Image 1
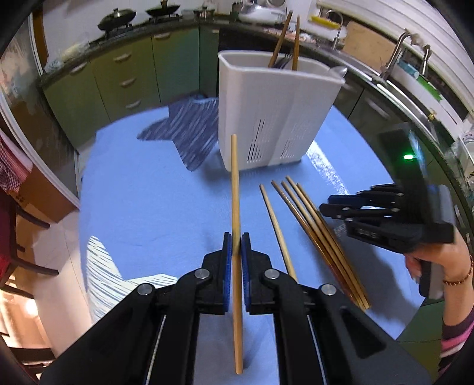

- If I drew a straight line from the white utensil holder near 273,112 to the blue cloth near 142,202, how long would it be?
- approx 206 mm
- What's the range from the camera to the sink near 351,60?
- Close to 656 mm.
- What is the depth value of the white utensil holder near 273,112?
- The white utensil holder near 273,112 sits about 185 mm away.
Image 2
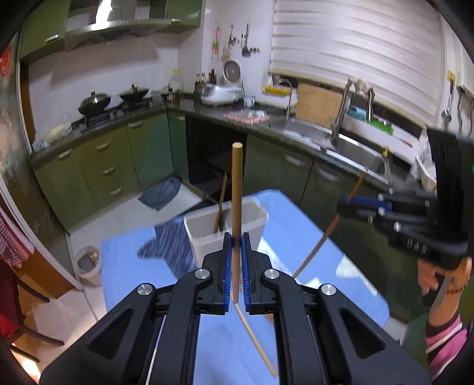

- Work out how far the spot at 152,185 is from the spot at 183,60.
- Roughly 1498 mm.
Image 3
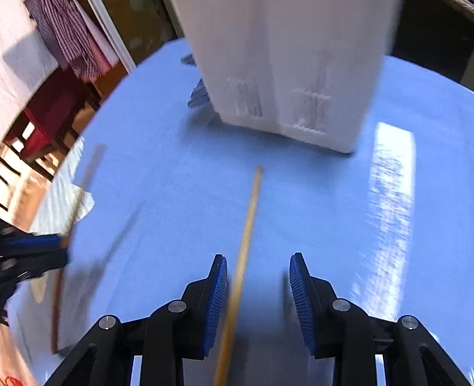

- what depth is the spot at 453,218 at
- Somewhere near 139 mm.
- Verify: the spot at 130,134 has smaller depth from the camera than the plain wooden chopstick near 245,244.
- no
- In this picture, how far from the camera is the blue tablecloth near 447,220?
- Approximately 140 mm.
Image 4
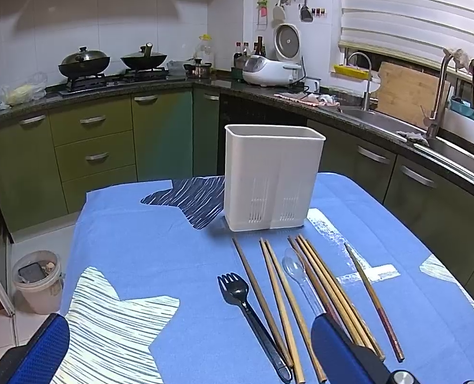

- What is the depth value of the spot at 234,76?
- 1944 mm.
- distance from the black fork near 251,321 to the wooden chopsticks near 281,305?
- ~46 mm
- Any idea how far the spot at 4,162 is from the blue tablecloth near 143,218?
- 1315 mm or so.
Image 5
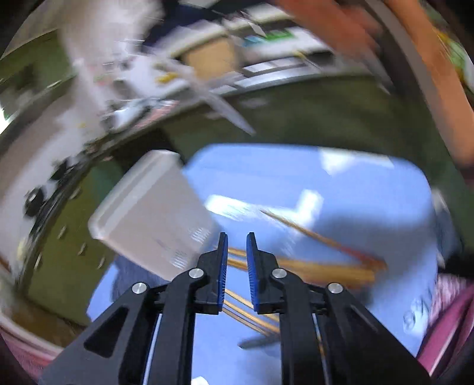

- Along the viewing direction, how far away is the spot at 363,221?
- About 226 mm.
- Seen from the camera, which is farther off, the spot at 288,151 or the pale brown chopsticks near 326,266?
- The spot at 288,151 is the more distant one.
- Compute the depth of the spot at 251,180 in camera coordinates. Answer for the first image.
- That's 267 mm.
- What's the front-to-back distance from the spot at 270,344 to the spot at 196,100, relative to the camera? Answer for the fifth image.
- 630 mm, approximately.
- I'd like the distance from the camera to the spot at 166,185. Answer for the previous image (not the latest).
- The spot at 166,185 sits about 604 mm away.
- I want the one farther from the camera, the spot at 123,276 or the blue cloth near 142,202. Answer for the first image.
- the blue cloth near 142,202
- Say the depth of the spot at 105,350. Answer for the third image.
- Roughly 53 mm.
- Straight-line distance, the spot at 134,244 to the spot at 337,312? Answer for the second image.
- roughly 502 mm
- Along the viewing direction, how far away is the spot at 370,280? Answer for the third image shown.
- About 140 mm.
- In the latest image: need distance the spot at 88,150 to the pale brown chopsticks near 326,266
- Looks like 1953 mm.
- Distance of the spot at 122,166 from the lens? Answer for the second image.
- I'd say 1354 mm.
